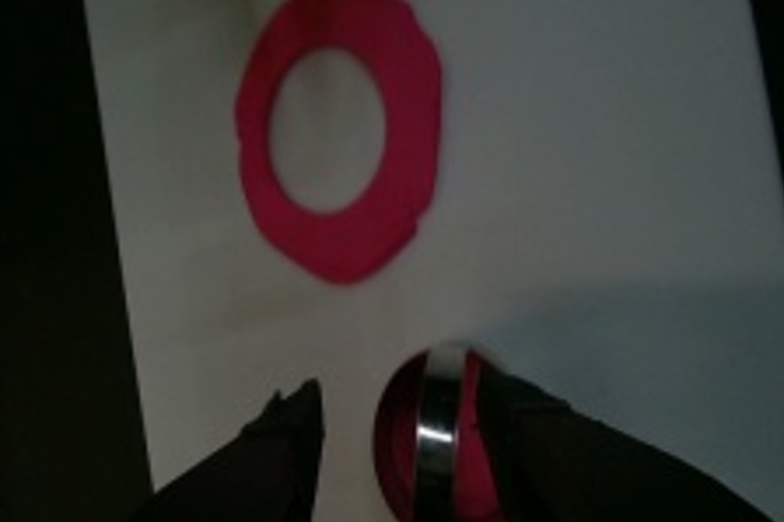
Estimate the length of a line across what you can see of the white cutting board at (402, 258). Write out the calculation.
Physical size ≈ 25.2 cm
Edge pixels: (131, 297), (782, 205)
Size in the image = √((782 − 131)² + (297 − 205)²) = 657 px
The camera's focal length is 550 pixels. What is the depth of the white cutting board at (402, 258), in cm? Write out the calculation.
Distance from the camera = focal length × physical size / size in the image = 550 × 25.2 / 657 = 21.1 cm
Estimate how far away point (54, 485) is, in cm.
26.4
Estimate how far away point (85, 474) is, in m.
0.26
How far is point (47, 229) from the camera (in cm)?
26.2
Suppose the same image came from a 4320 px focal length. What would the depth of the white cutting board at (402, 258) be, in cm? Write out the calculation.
Distance from the camera = focal length × physical size / size in the image = 4320 × 25.2 / 657 = 165.7 cm
